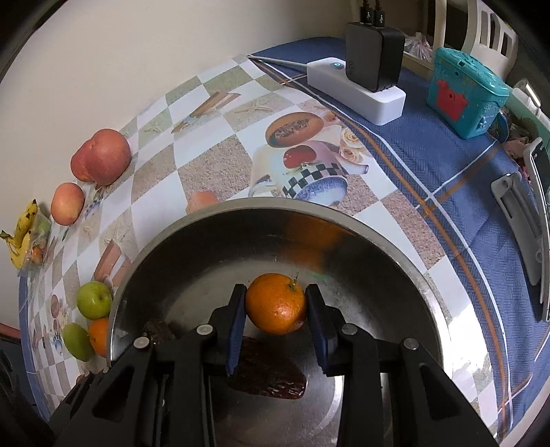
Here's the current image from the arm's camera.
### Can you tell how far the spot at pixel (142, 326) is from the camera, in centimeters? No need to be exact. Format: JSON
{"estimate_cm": 14}

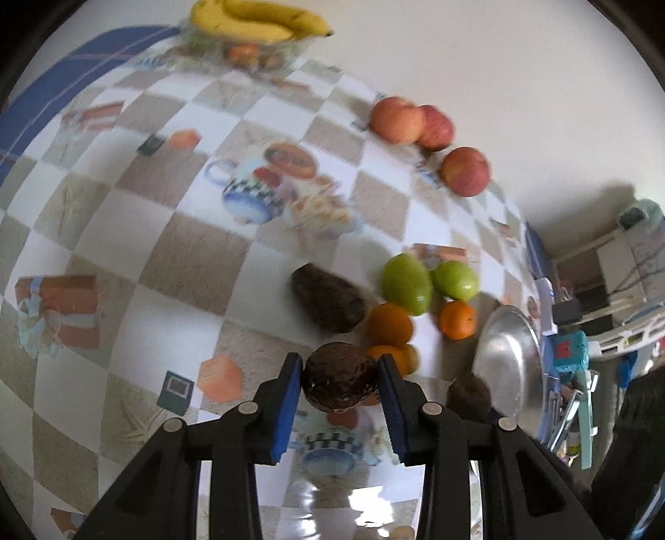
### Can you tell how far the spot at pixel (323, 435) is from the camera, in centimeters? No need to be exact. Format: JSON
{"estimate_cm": 15}

